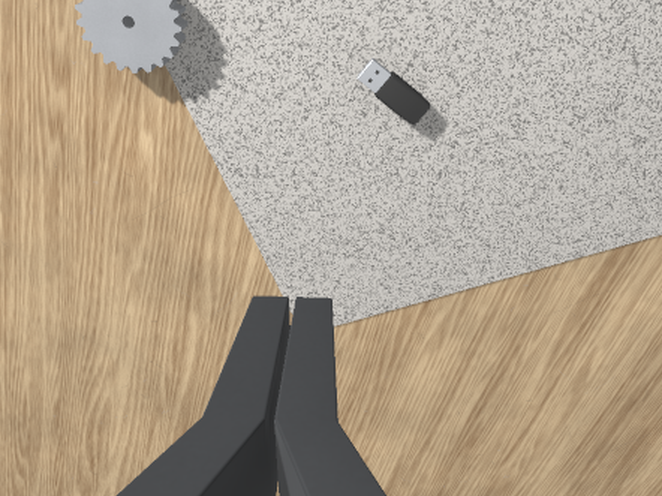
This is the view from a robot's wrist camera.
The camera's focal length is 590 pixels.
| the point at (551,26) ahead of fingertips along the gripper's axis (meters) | 0.221 |
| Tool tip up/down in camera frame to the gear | up |
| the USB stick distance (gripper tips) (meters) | 0.214 |
